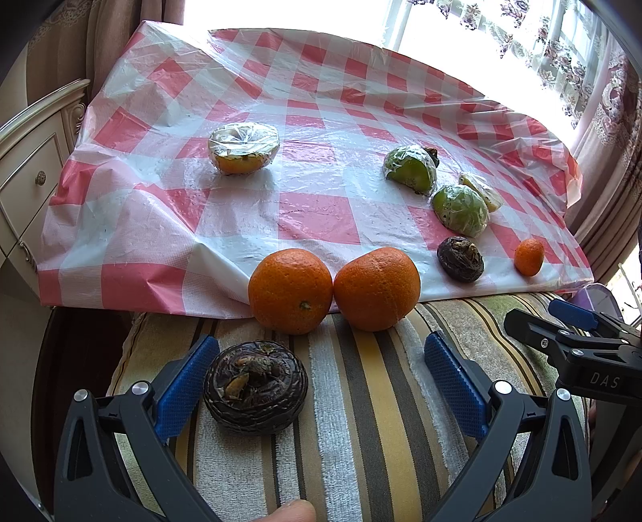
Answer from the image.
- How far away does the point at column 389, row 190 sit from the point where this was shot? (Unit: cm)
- 22.8 centimeters
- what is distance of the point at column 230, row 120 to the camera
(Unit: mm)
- 287 millimeters
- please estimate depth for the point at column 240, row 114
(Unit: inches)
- 12.1 inches
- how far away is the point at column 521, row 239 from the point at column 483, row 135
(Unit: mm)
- 462 millimeters
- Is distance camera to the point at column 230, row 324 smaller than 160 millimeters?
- yes
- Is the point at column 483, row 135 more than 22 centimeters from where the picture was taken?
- yes
